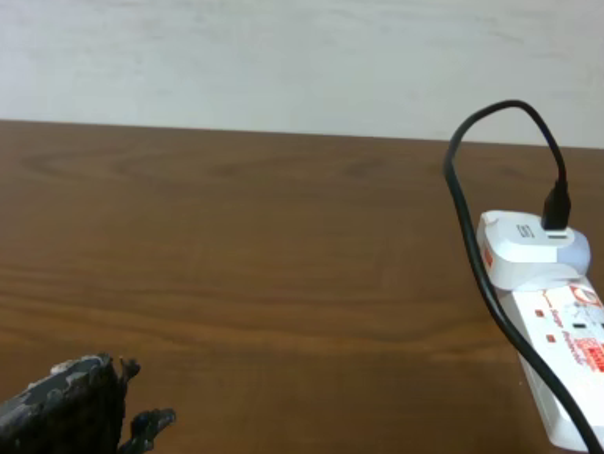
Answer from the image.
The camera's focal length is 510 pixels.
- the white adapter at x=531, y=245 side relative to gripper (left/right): right
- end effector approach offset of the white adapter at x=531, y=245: 8.8 inches
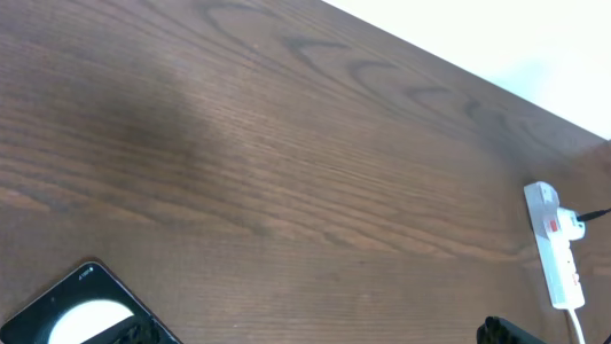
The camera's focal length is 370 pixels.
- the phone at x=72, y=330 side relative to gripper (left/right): left
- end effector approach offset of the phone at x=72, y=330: 4.7 inches
